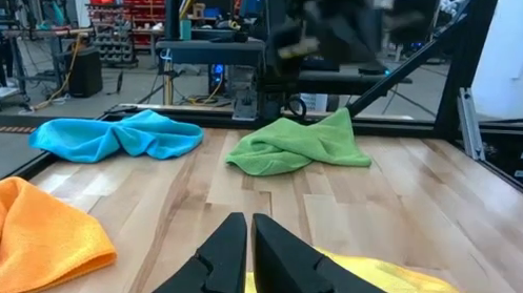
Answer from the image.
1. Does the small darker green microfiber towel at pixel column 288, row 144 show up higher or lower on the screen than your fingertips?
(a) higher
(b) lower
a
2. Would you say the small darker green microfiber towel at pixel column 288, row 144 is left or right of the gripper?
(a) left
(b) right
b
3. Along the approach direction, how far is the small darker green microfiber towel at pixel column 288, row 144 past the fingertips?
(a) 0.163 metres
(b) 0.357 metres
b
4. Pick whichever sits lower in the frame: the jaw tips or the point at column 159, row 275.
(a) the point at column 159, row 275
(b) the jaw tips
a
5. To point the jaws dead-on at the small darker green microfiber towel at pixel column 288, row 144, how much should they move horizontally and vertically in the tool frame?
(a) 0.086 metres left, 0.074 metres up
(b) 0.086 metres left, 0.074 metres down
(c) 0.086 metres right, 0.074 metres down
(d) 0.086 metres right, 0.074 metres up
c
